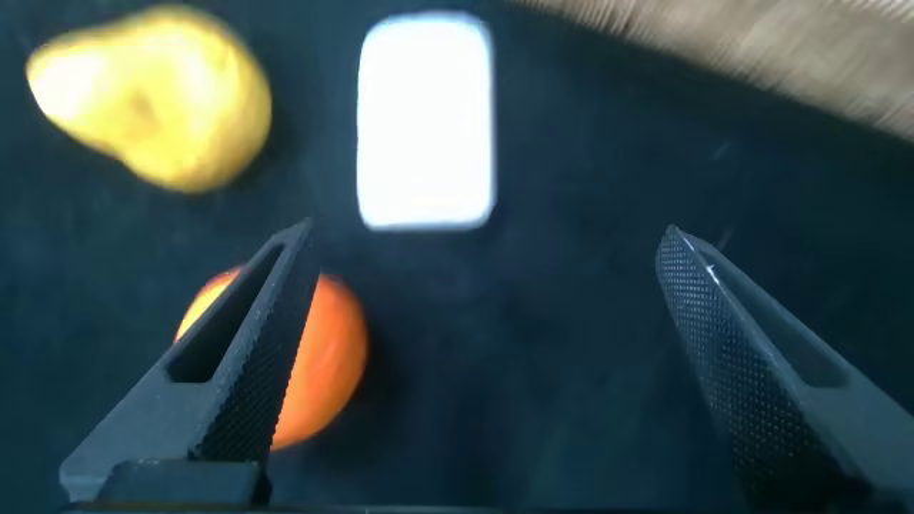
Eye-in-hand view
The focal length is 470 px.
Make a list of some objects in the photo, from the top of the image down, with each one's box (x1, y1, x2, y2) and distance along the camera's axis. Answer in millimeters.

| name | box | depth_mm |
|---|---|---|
| yellow pear | [26, 6, 271, 193] | 184 |
| white rectangular object | [357, 11, 496, 230] | 201 |
| orange fruit | [176, 268, 367, 450] | 175 |

